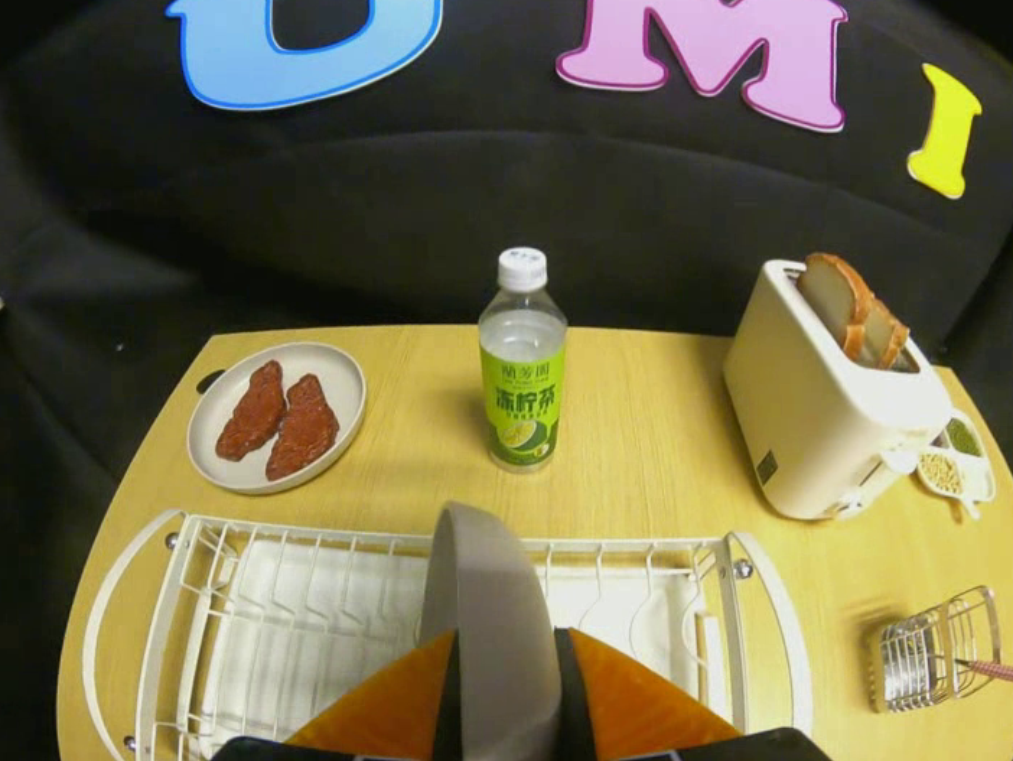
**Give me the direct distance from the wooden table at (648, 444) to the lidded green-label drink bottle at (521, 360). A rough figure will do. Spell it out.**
nineteen centimetres

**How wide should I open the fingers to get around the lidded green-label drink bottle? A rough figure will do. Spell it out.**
six centimetres

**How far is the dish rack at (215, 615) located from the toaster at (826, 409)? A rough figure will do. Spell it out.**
fifty-one centimetres

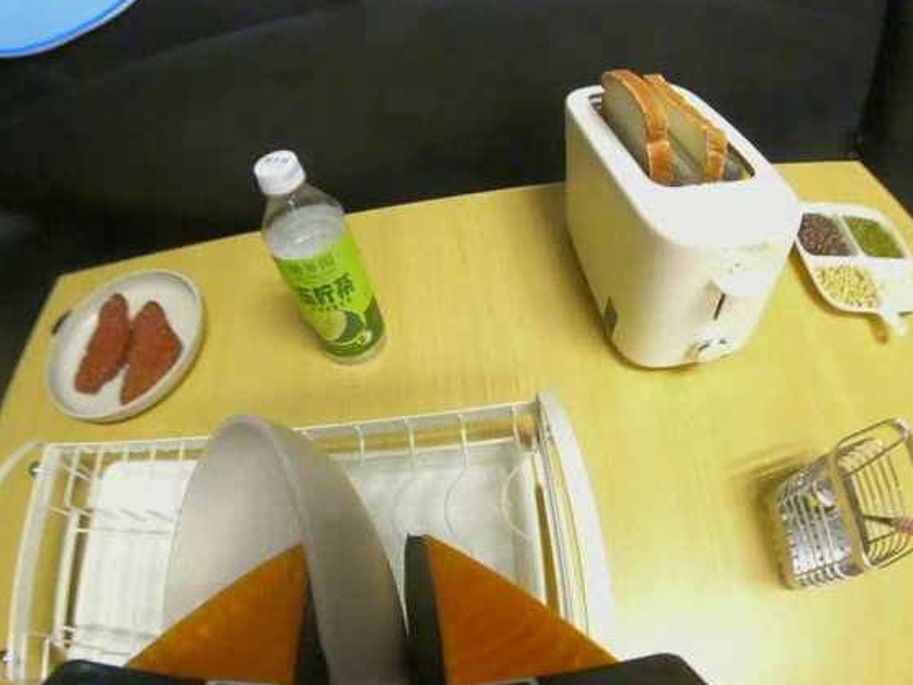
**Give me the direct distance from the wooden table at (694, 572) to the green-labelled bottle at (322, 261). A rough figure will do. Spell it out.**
thirty-seven centimetres

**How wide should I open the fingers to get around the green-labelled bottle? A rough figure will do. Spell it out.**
six centimetres

